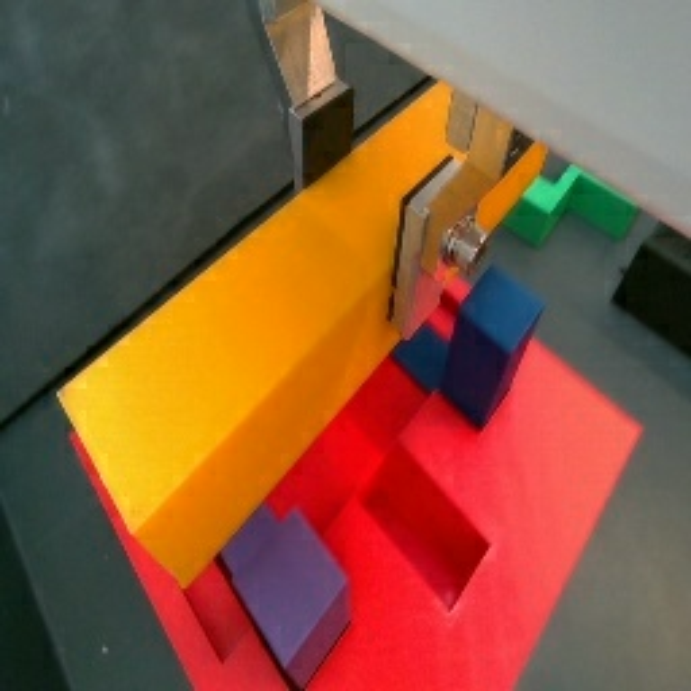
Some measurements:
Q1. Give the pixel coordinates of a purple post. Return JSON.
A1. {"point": [292, 595]}

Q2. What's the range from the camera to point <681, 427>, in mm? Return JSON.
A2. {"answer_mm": 288}

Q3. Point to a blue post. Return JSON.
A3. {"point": [489, 346]}

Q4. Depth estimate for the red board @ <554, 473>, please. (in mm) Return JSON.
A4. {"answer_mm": 222}

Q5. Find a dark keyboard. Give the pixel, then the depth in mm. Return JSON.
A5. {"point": null, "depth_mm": null}

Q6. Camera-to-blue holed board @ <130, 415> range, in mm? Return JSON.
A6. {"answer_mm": null}

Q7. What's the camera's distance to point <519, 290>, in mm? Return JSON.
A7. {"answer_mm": 206}

